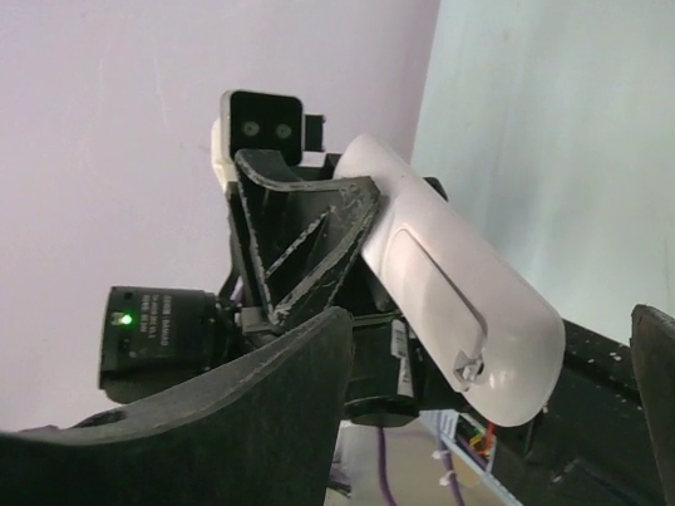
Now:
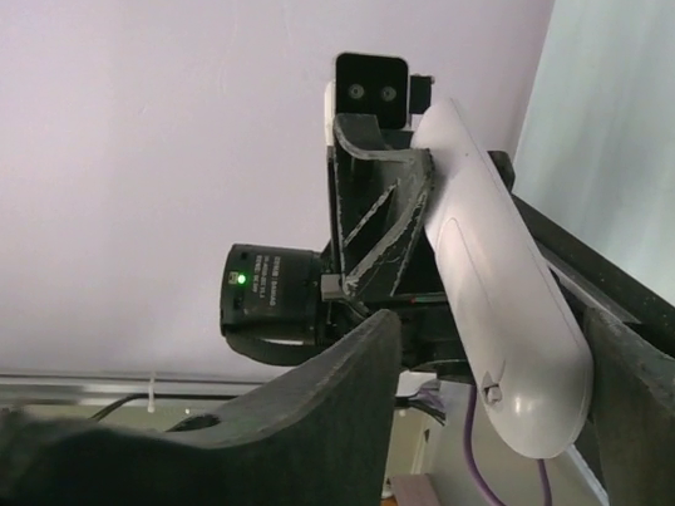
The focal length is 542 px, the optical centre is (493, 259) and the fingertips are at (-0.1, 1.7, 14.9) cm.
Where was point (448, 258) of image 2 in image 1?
[398, 268]
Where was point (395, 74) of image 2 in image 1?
[290, 112]
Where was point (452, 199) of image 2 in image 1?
[397, 216]
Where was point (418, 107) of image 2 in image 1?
[313, 145]
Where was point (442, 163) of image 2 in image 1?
[382, 188]
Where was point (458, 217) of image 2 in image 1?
[410, 228]
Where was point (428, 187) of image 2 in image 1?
[374, 210]
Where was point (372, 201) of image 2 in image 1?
[297, 231]
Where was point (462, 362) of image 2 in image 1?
[381, 397]
